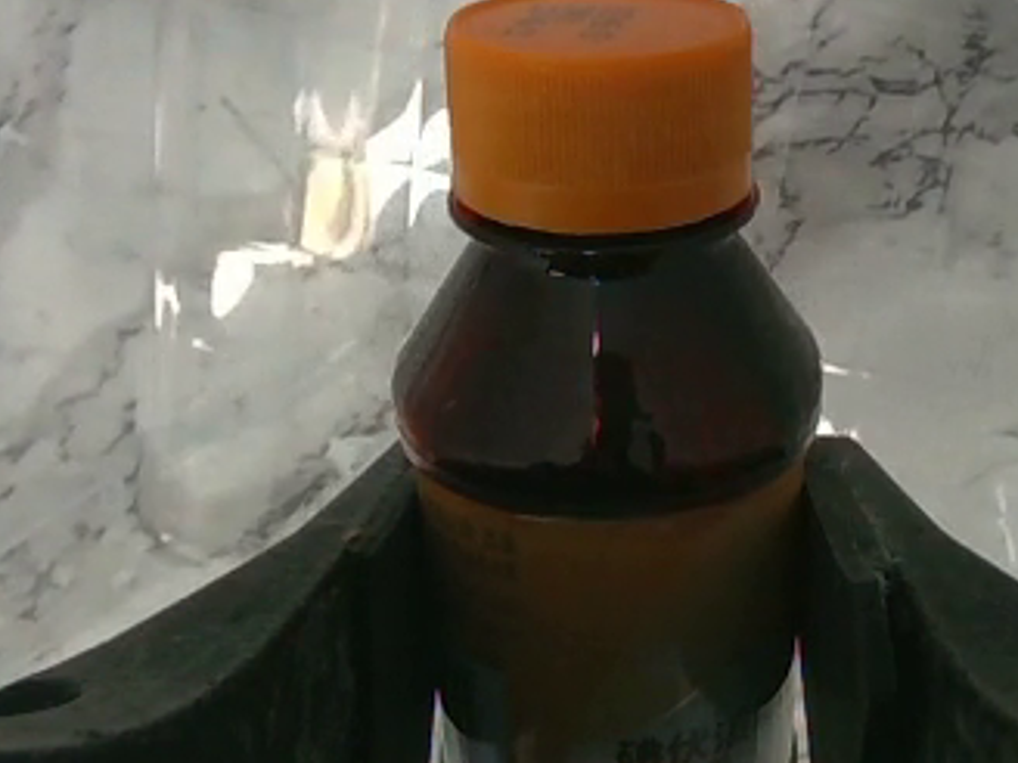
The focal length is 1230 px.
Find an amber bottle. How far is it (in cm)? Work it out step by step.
Position in the image: (609, 370)
Opposite edges: (411, 455), (802, 455)
Size in the image = 802 − 411 = 391 px
Actual size ≈ 3.8 cm
Depth = focal length × actual size / size in the image = 1230 × 3.8 / 391 = 12.0 cm
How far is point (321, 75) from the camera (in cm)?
22.7
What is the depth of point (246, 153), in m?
0.234
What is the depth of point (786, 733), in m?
0.135
